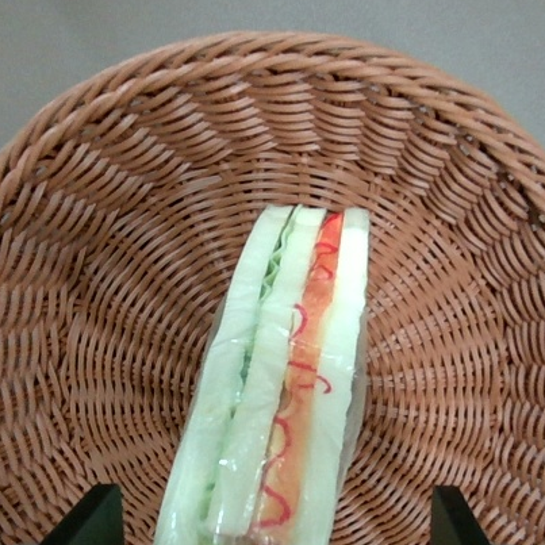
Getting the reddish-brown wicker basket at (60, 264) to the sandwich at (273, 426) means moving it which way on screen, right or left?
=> Right
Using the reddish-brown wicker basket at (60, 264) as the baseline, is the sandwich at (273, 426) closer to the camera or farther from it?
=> Closer
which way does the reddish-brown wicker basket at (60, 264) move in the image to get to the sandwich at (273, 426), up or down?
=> Down
